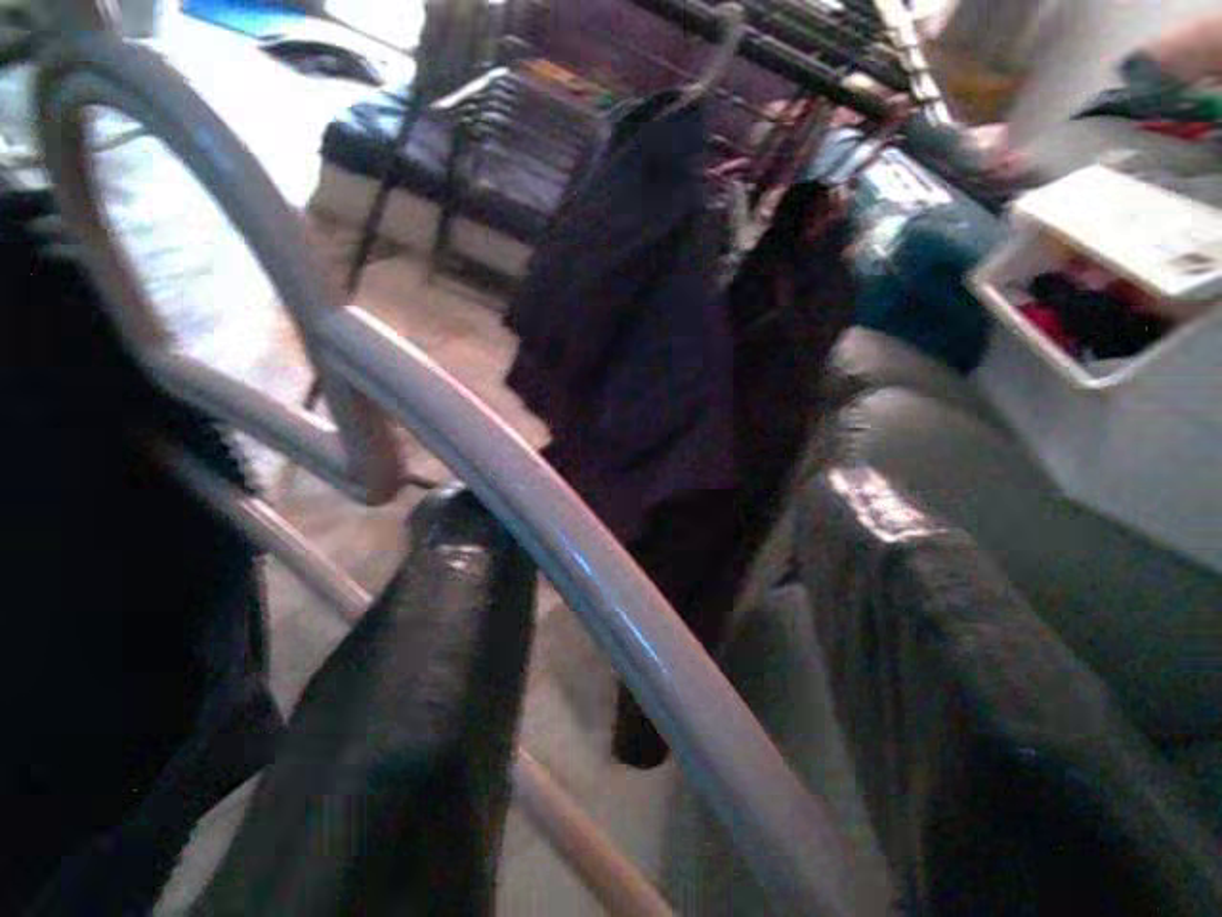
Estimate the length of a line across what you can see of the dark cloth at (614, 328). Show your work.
Physical span ~ 26.0 cm
Edges: (594, 166), (641, 530)
Span in pixels = sqrt((641 - 594)**2 + (530 - 166)**2) = 367 px
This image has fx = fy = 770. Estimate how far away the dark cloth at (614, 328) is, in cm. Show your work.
Depth = focal length * physical span / span in pixels = 770 * 26.0 / 367 = 54.6 cm
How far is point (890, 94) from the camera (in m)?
0.538
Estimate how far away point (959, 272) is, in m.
0.939
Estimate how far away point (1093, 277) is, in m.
0.832
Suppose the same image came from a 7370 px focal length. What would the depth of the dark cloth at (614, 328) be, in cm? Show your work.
Depth = focal length * physical span / span in pixels = 7370 * 26.0 / 367 = 522.1 cm
